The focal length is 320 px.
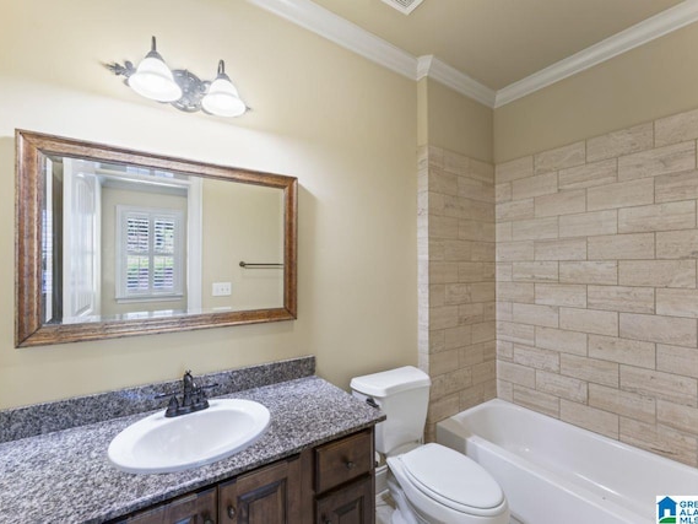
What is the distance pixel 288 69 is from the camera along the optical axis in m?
1.70

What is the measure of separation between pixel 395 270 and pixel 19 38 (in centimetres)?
197

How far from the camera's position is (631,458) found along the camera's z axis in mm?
1951

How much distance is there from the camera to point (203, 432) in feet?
4.13

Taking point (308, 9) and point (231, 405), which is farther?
point (308, 9)

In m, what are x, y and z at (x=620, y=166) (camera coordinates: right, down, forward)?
(1.67, -0.59, 2.08)

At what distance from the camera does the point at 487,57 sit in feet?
7.17

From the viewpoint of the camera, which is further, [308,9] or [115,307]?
[308,9]

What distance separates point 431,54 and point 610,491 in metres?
2.90

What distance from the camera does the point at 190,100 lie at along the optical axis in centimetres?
139

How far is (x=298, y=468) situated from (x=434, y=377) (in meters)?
1.35

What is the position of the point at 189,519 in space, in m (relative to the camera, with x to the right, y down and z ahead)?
(-0.44, 0.71, 0.88)

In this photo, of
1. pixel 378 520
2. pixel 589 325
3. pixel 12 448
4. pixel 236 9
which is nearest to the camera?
pixel 12 448

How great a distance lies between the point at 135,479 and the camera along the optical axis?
0.87 m

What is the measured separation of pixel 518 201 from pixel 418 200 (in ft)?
2.90

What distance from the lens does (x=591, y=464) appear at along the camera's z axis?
2.10 metres

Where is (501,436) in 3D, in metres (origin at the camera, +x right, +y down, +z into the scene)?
(1.14, 1.31, 2.50)

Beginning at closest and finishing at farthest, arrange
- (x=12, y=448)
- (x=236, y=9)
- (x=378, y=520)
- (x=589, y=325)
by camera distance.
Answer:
(x=12, y=448) < (x=236, y=9) < (x=378, y=520) < (x=589, y=325)

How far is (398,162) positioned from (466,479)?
1.79 meters

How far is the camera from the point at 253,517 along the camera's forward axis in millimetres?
997

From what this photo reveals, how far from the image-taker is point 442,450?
5.69 feet

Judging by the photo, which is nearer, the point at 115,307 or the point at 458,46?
the point at 115,307

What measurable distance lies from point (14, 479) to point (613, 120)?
3234 millimetres
